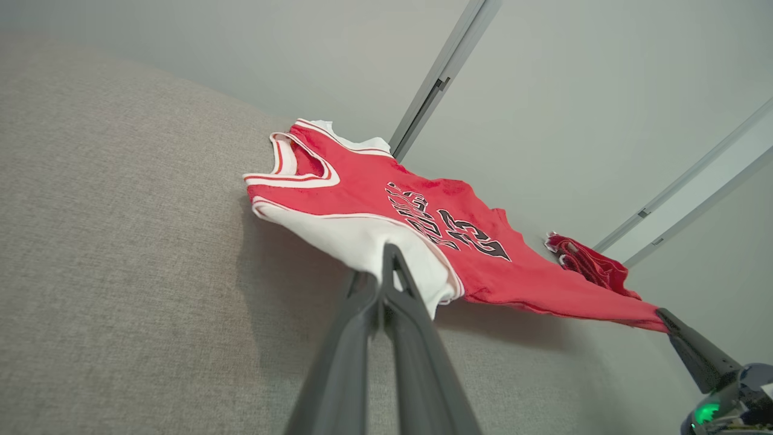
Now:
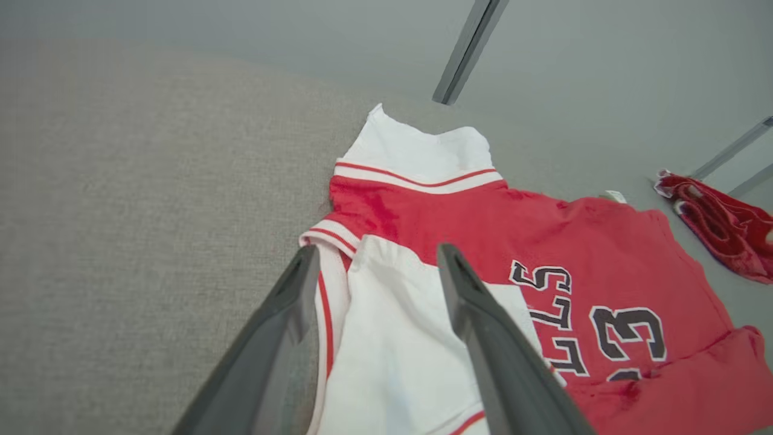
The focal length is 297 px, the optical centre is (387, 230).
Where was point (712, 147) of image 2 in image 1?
[602, 230]
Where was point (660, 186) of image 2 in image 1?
[549, 243]
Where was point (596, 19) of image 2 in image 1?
[509, 118]
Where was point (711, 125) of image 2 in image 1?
[599, 212]
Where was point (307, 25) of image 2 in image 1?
[280, 80]
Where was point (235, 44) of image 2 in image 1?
[212, 82]
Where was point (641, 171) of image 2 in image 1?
[536, 232]
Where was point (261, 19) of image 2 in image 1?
[241, 67]
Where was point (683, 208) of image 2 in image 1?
[565, 259]
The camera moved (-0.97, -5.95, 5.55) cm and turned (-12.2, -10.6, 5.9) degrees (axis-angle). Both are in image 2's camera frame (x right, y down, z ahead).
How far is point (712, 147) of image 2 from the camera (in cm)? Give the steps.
Match in image 1: (602, 230)
Lens distortion: too large to triangulate
Depth: about 90.9 cm
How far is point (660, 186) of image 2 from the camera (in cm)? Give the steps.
Match in image 1: (549, 243)
Lens distortion: too large to triangulate
Depth: about 44.3 cm
